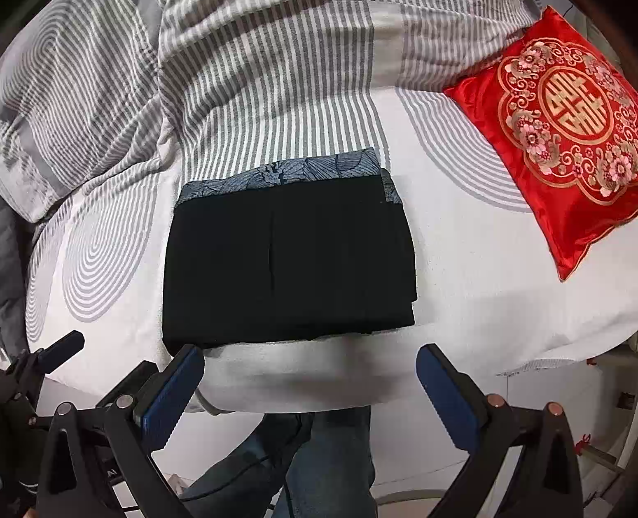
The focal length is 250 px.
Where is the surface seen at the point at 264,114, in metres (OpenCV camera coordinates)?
(-0.095, -0.260, 0.396)

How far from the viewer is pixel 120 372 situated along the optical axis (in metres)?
0.306

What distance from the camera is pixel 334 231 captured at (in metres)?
0.250

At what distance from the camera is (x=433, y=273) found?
0.963 feet

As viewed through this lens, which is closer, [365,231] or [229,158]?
[365,231]

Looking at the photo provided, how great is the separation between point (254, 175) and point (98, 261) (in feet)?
1.291

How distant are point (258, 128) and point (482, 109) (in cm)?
41.4

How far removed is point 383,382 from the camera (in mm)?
275

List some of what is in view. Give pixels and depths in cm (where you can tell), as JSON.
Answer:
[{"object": "red cushion", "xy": [563, 130]}, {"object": "black pants", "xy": [287, 261], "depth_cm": 24.8}]

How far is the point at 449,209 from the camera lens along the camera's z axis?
31.3 cm

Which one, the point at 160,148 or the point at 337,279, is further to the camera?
the point at 160,148

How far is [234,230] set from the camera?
0.264m

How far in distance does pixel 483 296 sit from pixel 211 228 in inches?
13.45

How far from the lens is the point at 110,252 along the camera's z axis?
372mm

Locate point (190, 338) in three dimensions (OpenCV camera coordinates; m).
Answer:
(-0.137, 0.084, 0.237)

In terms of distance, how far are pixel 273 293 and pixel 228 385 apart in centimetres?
15.8

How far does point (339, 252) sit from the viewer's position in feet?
0.796
